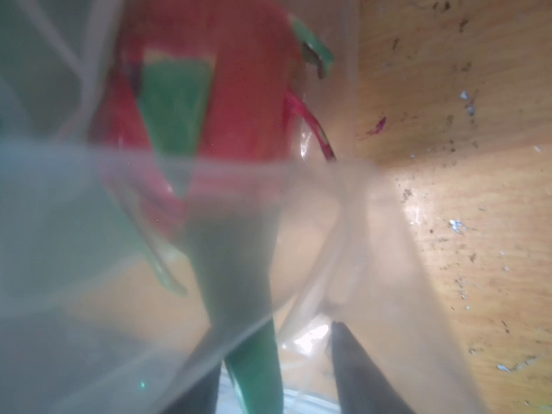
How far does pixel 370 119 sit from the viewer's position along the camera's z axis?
13.4cm

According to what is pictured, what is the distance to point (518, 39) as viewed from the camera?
0.330 ft

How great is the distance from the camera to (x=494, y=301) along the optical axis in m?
0.149

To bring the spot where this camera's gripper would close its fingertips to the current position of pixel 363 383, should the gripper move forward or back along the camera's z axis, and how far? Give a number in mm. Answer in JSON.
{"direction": "back", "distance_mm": 30}

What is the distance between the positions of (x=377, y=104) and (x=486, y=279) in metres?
0.120

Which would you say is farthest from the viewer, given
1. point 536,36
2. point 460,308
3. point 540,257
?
point 460,308

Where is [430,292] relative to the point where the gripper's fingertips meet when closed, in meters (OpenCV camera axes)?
(0.107, 0.005, 0.066)

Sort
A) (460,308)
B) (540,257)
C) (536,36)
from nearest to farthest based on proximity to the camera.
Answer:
(536,36) → (540,257) → (460,308)

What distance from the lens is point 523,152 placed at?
0.115m

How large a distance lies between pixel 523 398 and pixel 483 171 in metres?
0.165

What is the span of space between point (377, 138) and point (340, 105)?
0.093 ft

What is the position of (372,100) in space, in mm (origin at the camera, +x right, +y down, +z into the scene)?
(54, -55, 130)

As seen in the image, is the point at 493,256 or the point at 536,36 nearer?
the point at 536,36

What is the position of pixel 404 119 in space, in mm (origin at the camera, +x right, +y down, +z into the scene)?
(70, -45, 128)

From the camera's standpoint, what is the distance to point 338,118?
0.140m

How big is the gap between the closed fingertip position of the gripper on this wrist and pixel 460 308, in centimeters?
14.1

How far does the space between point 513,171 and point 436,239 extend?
0.049 metres

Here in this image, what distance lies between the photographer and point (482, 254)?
140 millimetres

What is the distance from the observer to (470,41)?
106 mm

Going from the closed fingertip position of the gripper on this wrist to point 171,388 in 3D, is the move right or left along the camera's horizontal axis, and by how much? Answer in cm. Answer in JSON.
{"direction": "left", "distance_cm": 7.9}

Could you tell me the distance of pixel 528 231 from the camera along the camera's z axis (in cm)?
12.7

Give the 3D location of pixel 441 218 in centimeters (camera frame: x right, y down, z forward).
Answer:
(9.9, 0.6, 14.1)

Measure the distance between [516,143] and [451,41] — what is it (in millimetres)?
56

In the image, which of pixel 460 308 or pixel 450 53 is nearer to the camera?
pixel 450 53

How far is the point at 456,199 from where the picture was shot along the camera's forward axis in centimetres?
13.4

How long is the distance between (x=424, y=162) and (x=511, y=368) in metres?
0.152

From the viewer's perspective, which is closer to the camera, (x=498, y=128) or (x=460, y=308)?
(x=498, y=128)
